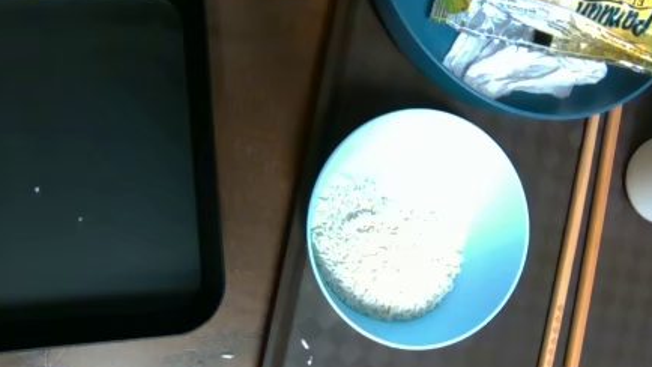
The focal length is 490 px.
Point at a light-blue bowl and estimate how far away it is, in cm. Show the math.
Location: (424, 145)
Edge pixels: (418, 110), (418, 349)
Size in the image = 349 - 110 = 239 px
True size: about 11.9 cm
Distance from the camera = focal length * true size / size in the image = 490 * 11.9 / 239 = 24.4 cm
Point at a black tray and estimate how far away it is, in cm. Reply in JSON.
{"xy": [11, 208], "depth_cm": 24.7}
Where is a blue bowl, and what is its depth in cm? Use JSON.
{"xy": [574, 107], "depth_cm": 26.5}
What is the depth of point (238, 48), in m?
0.268
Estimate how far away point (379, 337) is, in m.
0.240
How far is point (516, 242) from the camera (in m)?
0.254
